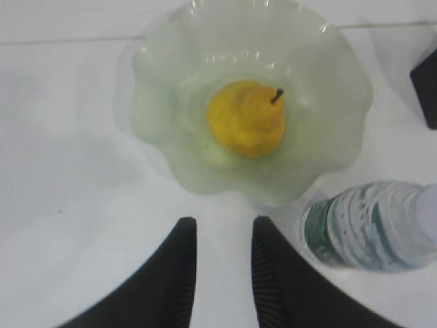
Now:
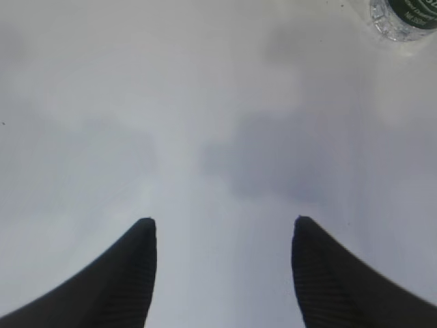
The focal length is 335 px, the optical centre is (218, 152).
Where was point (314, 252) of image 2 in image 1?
on the gripper
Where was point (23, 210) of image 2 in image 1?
out of view
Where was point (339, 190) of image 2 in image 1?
out of view
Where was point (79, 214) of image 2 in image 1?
out of view
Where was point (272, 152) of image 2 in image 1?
out of view
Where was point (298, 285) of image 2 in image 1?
on the gripper
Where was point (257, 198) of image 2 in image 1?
out of view
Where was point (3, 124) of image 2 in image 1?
out of view
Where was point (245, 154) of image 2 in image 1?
out of view
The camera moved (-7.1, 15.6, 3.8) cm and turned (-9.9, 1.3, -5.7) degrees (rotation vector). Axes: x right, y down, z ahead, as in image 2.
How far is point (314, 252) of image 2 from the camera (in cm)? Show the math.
Match in image 1: it moves with the camera, so can't triangulate
Depth ≈ 9.5 cm
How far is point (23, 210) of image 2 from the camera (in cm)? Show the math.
Match in image 1: out of view, so can't triangulate
Depth ≈ 24.2 cm
